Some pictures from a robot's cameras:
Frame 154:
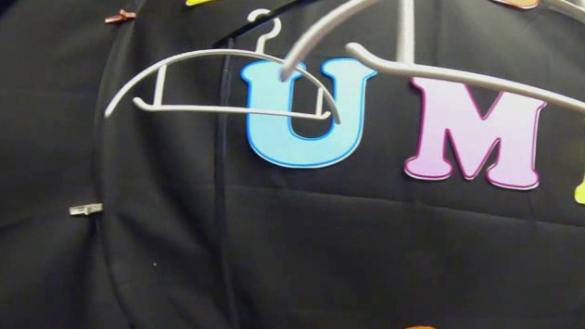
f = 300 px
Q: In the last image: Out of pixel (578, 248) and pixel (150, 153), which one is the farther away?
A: pixel (150, 153)
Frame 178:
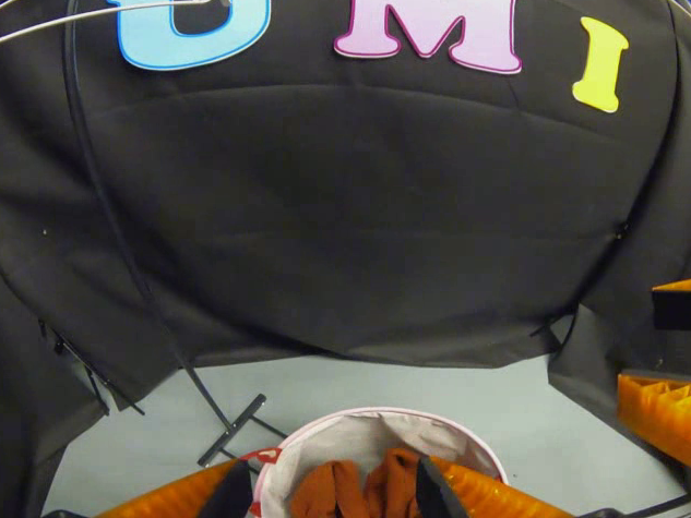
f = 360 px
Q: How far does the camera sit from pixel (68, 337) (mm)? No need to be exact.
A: 752 mm
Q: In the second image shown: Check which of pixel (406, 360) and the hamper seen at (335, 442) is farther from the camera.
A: pixel (406, 360)
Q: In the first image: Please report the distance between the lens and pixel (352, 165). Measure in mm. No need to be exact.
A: 677 mm
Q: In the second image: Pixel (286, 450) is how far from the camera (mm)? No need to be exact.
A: 414 mm
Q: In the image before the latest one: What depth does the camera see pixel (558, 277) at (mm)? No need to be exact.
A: 509 mm
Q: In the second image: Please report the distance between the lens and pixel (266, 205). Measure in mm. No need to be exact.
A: 686 mm
